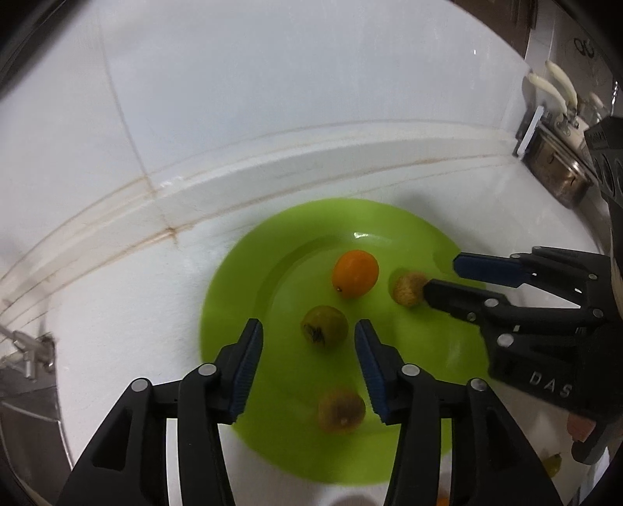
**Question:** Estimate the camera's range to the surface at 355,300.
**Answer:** 16.7cm.

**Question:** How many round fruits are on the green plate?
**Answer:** There are four round fruits on the plate.

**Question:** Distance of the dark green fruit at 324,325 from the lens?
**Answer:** 13.2cm.

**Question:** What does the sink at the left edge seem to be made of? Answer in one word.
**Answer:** Metal

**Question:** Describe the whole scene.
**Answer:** A green plate with small round fruits on it sits on a white counter in front of a white tiled wall. Part of a sink shows on the left and a shiny pot is on the right. Black gripper jaws reach in from the bottom, and another black gripper reaches in from the right.

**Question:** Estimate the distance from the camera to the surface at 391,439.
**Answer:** 10.8cm.

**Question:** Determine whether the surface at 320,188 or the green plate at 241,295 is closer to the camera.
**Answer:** The green plate at 241,295.

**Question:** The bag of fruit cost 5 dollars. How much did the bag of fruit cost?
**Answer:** 5 dollars

